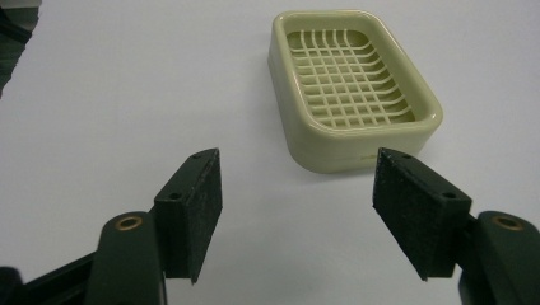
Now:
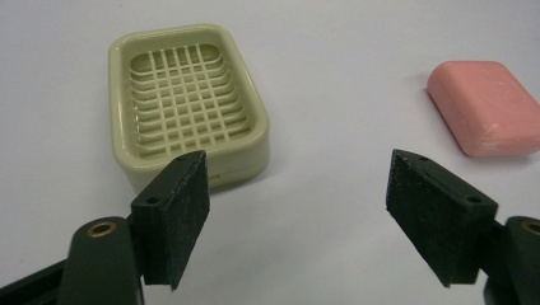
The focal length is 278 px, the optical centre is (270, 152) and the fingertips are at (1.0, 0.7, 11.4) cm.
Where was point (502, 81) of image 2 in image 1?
out of view
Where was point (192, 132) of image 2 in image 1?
[354, 111]
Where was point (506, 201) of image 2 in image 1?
out of view
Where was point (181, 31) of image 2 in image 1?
[334, 14]
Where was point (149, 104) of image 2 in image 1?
[307, 79]
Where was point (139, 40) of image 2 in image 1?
[295, 18]
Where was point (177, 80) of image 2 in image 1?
[329, 61]
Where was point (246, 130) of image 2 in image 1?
[404, 116]
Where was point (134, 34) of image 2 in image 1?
[294, 12]
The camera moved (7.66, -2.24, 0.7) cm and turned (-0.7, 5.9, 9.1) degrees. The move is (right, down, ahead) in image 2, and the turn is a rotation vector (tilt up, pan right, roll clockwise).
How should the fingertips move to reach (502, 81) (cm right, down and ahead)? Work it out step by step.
Same point in image 1: out of view, so can't triangulate
Depth: about 19.6 cm
Right of the camera: about 16.6 cm
Down from the camera: about -5.1 cm
Offset = (right, down, depth) - fingertips = (16.6, -5.1, 19.6) - (1.0, 0.7, 11.4) = (15.6, -5.8, 8.2) cm
Is that point where the fingertips would close? no
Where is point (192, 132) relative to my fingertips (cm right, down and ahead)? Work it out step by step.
Same point in image 1: (354, 111)
Lens distortion: small
Without the rotation = (354, 111) rotated by (0.7, -5.9, -9.1) degrees = (316, 98)
Shift in x = 316 - 192 = 124 px
Pixels from centre = 316 - 270 = 46 px
Depth = (focal length * move right - pixels from centre * move ahead) / shift = (278 * 7.66 - 46 * 0.7) / 124 = (2129.48 - 32.2) / 124 = 2097.28 / 124 = 16.9 cm
Right of the camera = (x - centre x) * depth / focal length = (192 - 270) * 16.9 / 278 = -4.7 cm
Down from the camera = (y - centre y) * depth / focal length = (132 - 152) * 16.9 / 278 = -1.2 cm
Offset = (right, down, depth) - fingertips = (-4.7, -1.2, 16.9) - (1.0, 0.7, 11.4) = (-5.7, -1.9, 5.5) cm
Is that point where the fingertips would close? no
